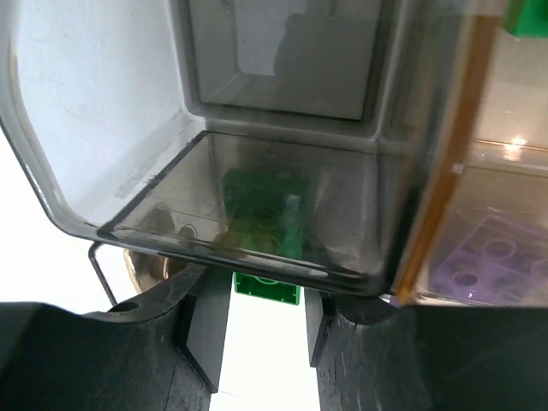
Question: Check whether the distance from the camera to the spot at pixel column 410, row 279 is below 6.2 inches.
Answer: yes

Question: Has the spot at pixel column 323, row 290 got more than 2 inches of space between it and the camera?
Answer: yes

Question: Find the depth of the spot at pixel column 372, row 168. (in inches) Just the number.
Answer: 4.7

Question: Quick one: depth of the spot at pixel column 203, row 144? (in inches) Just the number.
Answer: 5.3

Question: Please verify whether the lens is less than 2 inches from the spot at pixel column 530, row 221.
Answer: no

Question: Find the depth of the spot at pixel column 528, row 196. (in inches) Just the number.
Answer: 4.5

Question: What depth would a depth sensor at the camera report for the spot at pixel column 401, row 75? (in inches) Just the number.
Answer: 4.0

